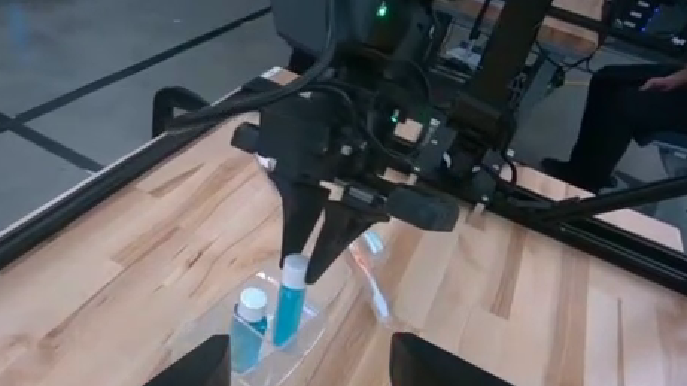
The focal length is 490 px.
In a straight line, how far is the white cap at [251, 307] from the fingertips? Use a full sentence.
Measured at the fingertips, my distance to the white cap at [251, 307] is 0.284 meters.
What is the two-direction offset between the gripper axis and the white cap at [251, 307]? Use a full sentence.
The sideways and vertical offset from the gripper's axis to the white cap at [251, 307] is 0.029 meters left and 0.109 meters down.
